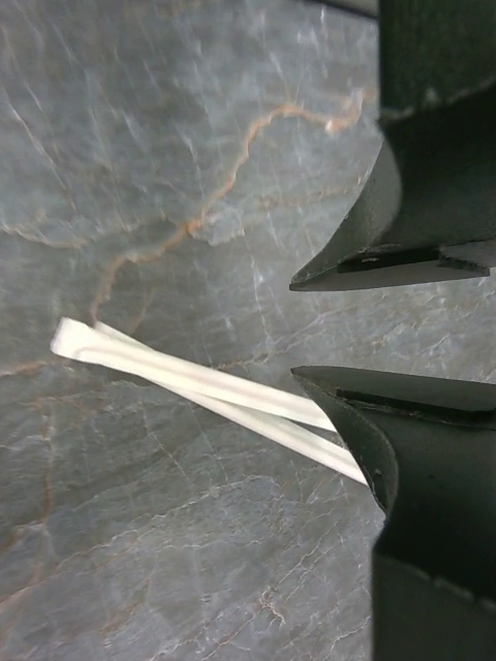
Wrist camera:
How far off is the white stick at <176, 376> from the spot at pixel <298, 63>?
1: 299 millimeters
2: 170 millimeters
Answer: 2: 170 millimeters
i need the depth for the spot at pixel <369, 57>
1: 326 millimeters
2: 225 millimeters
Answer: 2: 225 millimeters
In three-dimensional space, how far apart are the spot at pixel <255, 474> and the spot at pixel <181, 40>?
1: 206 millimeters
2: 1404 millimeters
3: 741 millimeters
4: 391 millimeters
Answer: 1: 206 millimeters
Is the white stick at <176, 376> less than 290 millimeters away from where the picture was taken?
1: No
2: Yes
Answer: 2: Yes
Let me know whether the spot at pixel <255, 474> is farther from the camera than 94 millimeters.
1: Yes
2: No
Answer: 1: Yes
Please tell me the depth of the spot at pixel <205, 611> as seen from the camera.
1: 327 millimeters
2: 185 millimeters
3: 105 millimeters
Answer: 2: 185 millimeters
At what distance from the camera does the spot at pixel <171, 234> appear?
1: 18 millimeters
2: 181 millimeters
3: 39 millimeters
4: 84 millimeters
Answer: 2: 181 millimeters
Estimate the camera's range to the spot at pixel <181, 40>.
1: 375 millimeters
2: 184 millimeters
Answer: 2: 184 millimeters
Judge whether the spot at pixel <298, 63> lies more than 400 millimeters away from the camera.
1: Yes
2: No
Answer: 2: No
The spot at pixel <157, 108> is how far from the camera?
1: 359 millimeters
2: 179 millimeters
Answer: 2: 179 millimeters
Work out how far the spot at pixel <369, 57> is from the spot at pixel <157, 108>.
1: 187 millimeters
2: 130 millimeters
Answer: 2: 130 millimeters
